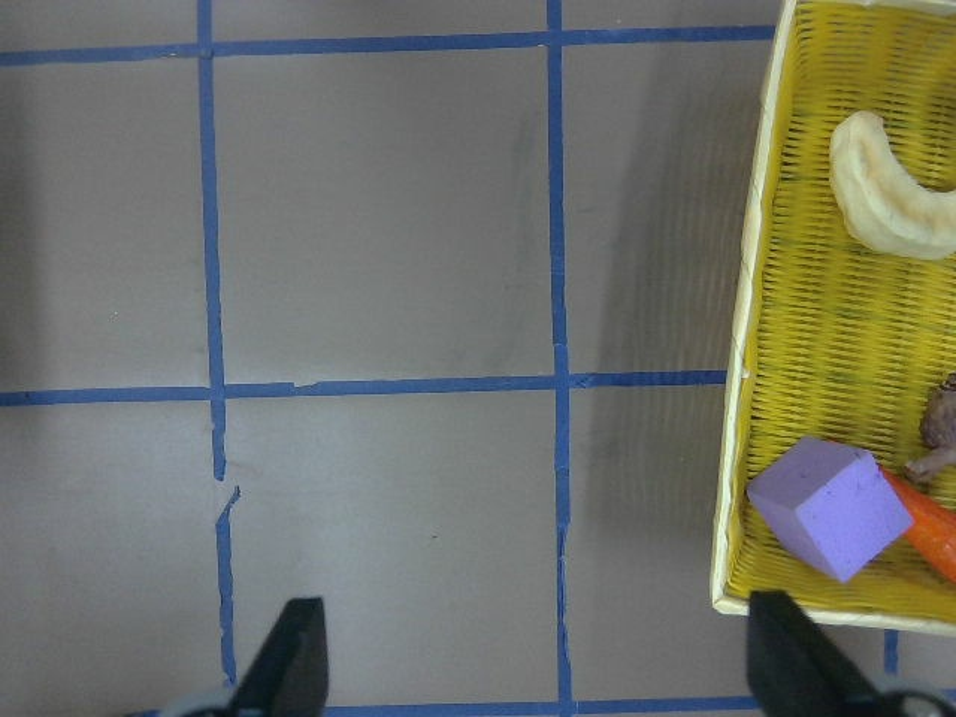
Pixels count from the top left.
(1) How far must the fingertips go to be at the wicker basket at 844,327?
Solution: It's 409 millimeters.
